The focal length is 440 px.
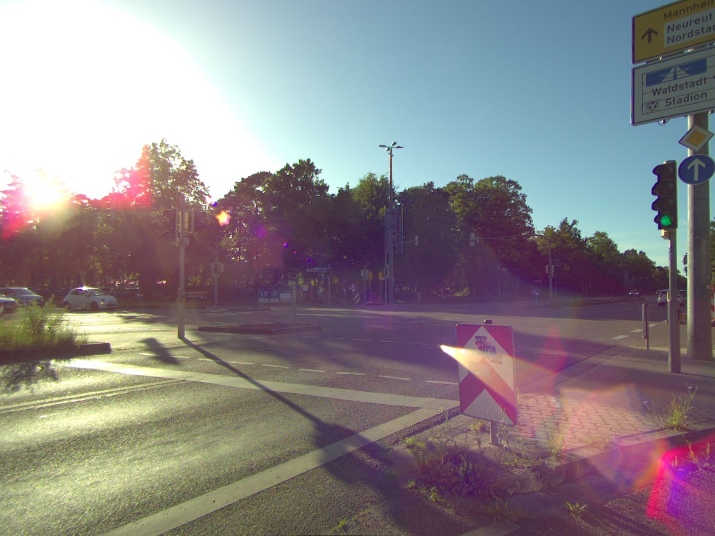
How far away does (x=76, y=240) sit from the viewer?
2585 inches

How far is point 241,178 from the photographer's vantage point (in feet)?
240

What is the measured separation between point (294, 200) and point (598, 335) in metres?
54.3

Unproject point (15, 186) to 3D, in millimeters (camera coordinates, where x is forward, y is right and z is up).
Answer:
(67748, -54910, 12488)

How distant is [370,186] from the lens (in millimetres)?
66520

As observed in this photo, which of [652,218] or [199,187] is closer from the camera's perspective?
[652,218]

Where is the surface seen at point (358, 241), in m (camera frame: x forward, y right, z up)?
(56.07, 0.10, 3.22)

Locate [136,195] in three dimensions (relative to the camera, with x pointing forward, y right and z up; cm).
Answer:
(4511, -2323, 735)

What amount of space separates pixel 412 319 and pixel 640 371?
10169 mm

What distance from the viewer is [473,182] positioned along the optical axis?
7523cm

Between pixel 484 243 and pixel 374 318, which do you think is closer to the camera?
pixel 374 318

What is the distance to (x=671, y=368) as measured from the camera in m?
7.77

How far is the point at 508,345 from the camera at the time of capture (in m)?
10.3

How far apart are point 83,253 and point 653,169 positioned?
76.4 meters

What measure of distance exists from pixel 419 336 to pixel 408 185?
63.6 meters

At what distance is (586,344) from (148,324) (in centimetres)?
1281

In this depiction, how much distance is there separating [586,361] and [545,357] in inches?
27.2

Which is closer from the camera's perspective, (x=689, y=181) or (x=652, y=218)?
(x=652, y=218)

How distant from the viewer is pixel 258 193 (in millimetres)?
58741

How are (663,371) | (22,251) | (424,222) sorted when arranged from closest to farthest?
(663,371), (424,222), (22,251)

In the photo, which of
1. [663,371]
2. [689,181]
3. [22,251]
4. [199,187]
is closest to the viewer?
[663,371]

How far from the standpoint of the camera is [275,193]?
59.5 m

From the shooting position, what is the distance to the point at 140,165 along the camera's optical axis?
4690 centimetres
